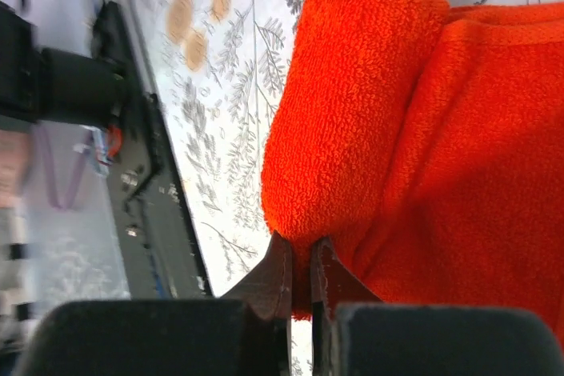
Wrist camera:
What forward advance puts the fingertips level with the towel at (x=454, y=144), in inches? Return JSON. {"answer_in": 0.6}
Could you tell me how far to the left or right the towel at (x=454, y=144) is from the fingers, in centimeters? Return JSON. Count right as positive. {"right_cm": 5.5}
